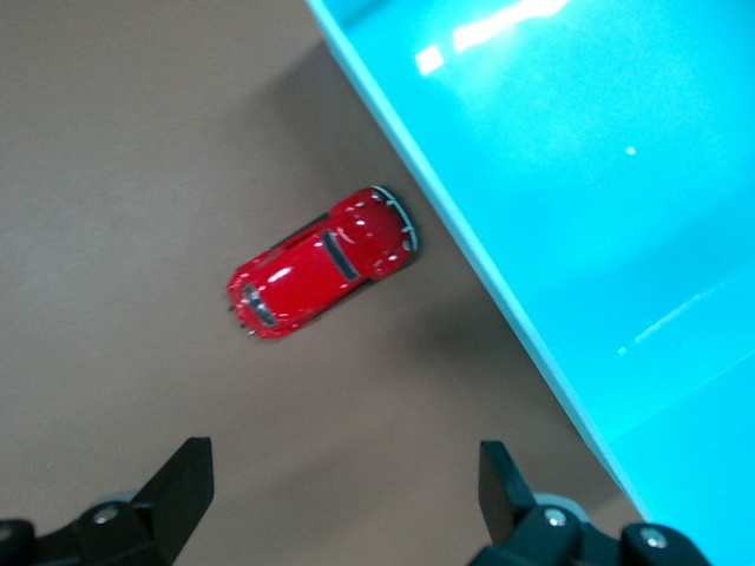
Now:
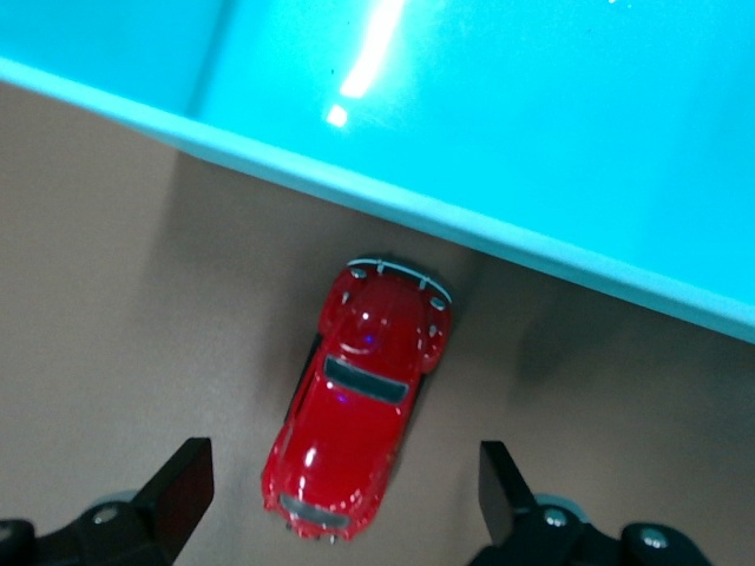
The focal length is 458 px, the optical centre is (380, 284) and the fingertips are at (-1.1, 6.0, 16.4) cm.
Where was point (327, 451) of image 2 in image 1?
[291, 278]
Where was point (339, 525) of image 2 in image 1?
[266, 323]
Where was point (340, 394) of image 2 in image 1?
[321, 253]
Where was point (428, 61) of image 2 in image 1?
[507, 99]
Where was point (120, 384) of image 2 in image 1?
[184, 154]
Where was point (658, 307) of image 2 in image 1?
[522, 341]
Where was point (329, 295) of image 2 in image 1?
[350, 196]
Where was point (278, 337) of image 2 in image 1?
[302, 197]
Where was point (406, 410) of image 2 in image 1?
[348, 289]
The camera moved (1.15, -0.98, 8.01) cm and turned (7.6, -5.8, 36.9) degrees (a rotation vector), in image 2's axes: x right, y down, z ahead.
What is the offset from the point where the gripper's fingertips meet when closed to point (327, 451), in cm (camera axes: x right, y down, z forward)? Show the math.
Same point in image 1: (291, 278)
Lens distortion: small
With the camera's turn undone = (291, 278) rotated by (-7.6, 5.8, -36.9) degrees = (368, 375)
Shift in y = 375 - 451 = -76 px
Pixels from centre = 375 - 284 = 91 px
Depth = (focal length × move down - pixels from centre × move ahead) / shift = (458 × (-0.98) - 91 × 8.01) / (-76) = (-448.84 - 728.91) / (-76) = -1177.75 / (-76) = 15.5 cm
Right of the camera = (x - centre x) × depth / focal length = (327 - 380) × 15.5 / 458 = -1.8 cm
Down from the camera = (y - centre y) × depth / focal length = (451 - 284) × 15.5 / 458 = 5.7 cm
Offset = (right, down, depth) - fingertips = (-1.8, 5.7, 15.5) - (-1.1, 6.0, 16.4) = (-0.7, -0.3, -0.9) cm
Between the fingers? yes
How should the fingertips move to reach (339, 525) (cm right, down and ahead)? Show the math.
Same point in image 1: (266, 323)
Lens distortion: small
With the camera's turn undone = (266, 323) rotated by (-7.6, 5.8, -36.9) degrees = (374, 428)
Shift in y = 428 - 525 = -97 px
Pixels from centre = 428 - 284 = 144 px
Depth = (focal length × move down - pixels from centre × move ahead) / shift = (458 × (-0.98) - 144 × 8.01) / (-97) = (-448.84 - 1153.44) / (-97) = -1602.28 / (-97) = 16.5 cm
Right of the camera = (x - centre x) × depth / focal length = (339 - 380) × 16.5 / 458 = -1.5 cm
Down from the camera = (y - centre y) × depth / focal length = (525 - 284) × 16.5 / 458 = 8.7 cm
Offset = (right, down, depth) - fingertips = (-1.5, 8.7, 16.5) - (-1.1, 6.0, 16.4) = (-0.4, 2.7, 0.1) cm
Between the fingers? no
